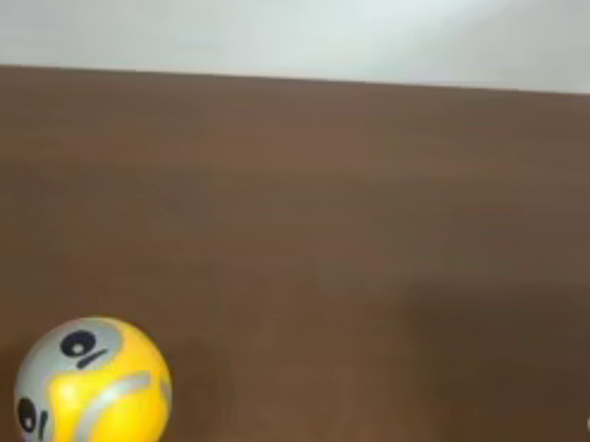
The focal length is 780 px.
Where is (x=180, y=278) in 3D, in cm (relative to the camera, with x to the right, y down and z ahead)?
(-6.0, 3.0, 39.8)

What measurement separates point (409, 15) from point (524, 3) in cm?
8.5

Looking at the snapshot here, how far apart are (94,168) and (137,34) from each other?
0.532ft

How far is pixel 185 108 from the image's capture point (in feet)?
1.851

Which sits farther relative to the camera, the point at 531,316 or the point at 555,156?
the point at 555,156

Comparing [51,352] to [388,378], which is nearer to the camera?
[51,352]

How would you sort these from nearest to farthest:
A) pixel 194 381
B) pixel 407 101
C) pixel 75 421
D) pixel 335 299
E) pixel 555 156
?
1. pixel 75 421
2. pixel 194 381
3. pixel 335 299
4. pixel 555 156
5. pixel 407 101

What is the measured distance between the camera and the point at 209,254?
41.6 centimetres

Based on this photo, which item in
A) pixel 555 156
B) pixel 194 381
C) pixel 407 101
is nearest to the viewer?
pixel 194 381

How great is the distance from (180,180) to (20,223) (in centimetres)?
10.2

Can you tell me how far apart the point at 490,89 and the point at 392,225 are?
0.227m

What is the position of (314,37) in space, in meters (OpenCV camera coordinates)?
(0.013, -0.142, 0.606)

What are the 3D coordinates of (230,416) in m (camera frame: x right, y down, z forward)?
(-0.028, 0.082, 0.324)

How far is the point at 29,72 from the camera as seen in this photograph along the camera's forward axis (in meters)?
0.598

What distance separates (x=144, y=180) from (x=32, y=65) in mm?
205

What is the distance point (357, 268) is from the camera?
418 mm

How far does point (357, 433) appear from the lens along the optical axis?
323 mm

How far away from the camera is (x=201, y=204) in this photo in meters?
0.457

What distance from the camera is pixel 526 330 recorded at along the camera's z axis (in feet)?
1.275

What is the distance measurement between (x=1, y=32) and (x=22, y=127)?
12.0cm

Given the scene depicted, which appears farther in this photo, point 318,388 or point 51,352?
point 318,388

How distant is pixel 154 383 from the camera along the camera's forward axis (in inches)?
11.17

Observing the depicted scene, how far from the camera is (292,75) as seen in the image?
2.040ft
